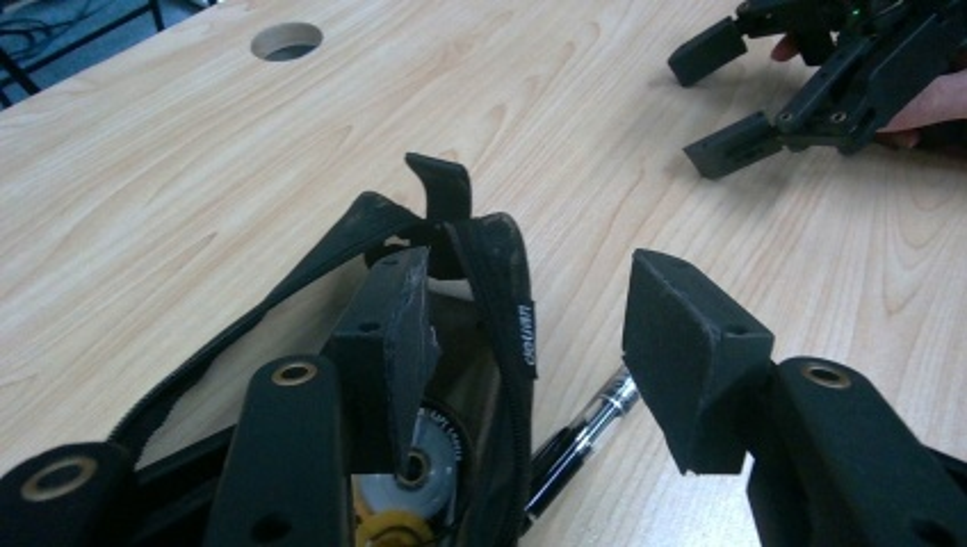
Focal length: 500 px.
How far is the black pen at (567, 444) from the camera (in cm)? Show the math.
True size: about 1.3 cm
Endpoints: (557, 436), (585, 460)
Size in the image = sqrt((585 - 557)^2 + (460 - 436)^2) = 37 px
Distance from the camera = focal length * true size / size in the image = 500 * 1.3 / 37 = 17.6 cm
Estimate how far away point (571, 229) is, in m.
0.247
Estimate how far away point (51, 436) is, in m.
0.190
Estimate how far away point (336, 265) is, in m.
0.150
